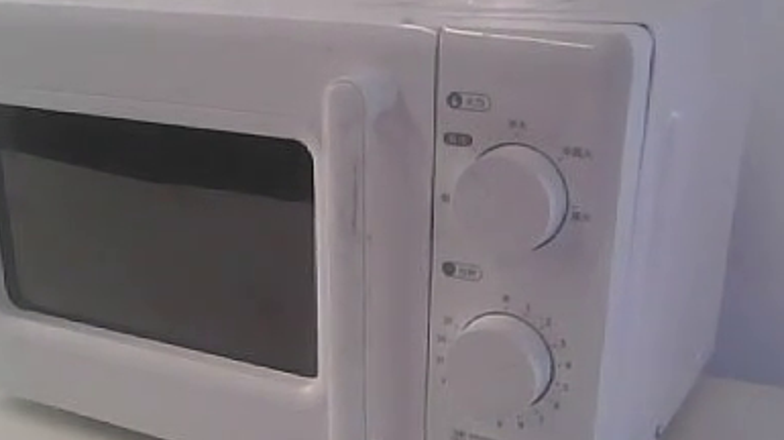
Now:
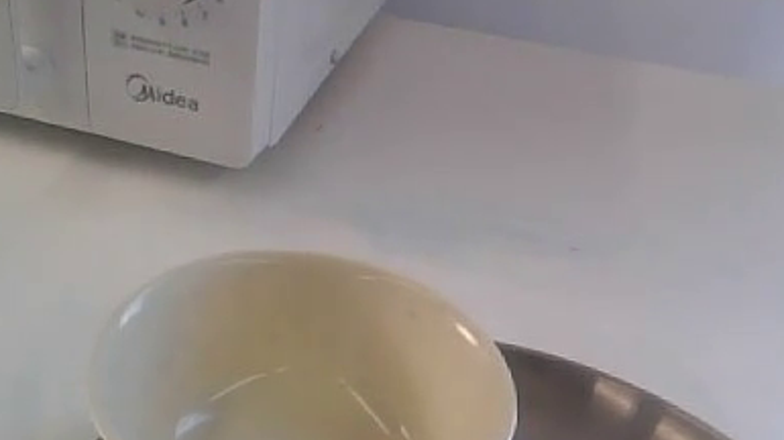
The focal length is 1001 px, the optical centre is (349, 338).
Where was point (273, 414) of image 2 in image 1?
out of view
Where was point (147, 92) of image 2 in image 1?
out of view
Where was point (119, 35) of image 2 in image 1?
[458, 433]
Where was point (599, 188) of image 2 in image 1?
out of view
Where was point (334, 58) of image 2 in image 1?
[659, 433]
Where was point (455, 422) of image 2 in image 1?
out of view
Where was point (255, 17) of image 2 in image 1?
[591, 422]
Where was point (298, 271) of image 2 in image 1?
out of view
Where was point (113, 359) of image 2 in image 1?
out of view
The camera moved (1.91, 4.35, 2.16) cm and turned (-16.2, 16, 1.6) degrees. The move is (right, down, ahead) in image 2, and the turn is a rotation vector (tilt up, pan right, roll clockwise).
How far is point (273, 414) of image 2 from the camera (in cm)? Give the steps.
Same point in image 1: out of view, so can't triangulate
Depth by eye ≈ 34.0 cm
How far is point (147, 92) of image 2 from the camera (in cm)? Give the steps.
Same point in image 1: out of view, so can't triangulate
Depth by eye ≈ 45.0 cm
